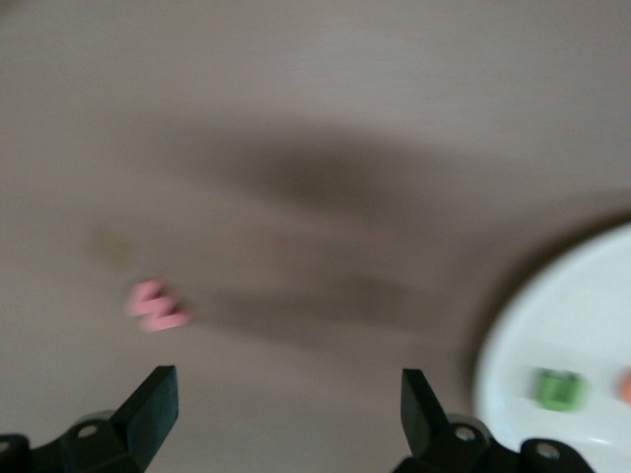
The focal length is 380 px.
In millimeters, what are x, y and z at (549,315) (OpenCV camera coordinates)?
(129, 44, 211)

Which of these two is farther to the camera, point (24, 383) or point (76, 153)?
point (24, 383)

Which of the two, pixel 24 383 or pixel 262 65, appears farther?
pixel 24 383

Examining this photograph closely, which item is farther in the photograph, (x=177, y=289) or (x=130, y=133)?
(x=177, y=289)

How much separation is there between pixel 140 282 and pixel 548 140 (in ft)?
0.810

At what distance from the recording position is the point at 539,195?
0.199 meters

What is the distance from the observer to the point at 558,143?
0.628 feet

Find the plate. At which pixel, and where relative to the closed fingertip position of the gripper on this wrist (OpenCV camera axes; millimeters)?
[561, 325], offset (148, -10, 50)

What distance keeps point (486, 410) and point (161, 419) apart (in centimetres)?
17.7

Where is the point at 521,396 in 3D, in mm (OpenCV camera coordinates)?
(123, 96, 228)

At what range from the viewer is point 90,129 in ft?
0.705

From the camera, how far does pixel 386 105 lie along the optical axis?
0.641 ft

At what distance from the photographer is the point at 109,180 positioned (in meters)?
0.223

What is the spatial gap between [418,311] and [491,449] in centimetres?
12.7

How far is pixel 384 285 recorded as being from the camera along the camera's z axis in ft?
0.735

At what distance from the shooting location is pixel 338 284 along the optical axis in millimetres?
227

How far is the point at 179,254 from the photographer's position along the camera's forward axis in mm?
232

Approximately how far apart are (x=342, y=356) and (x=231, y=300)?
79 mm
